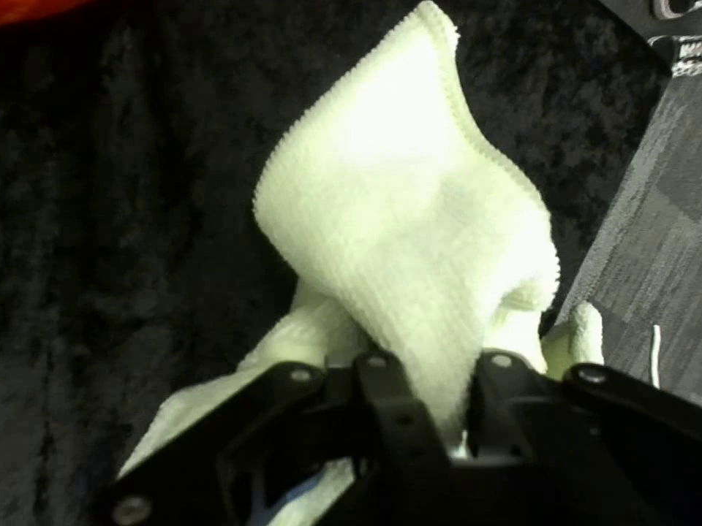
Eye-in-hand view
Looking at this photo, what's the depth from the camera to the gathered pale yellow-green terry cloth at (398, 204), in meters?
0.146 meters.
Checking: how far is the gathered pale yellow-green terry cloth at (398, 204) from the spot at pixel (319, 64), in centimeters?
Straight line: 6.8 centimeters.
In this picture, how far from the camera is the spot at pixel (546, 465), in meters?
Looks like 0.089 meters.
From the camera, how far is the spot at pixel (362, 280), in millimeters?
The depth is 136 millimeters.
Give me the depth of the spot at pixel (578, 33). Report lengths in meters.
It's roughly 0.221 meters from the lens.
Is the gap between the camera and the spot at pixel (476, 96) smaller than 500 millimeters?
yes
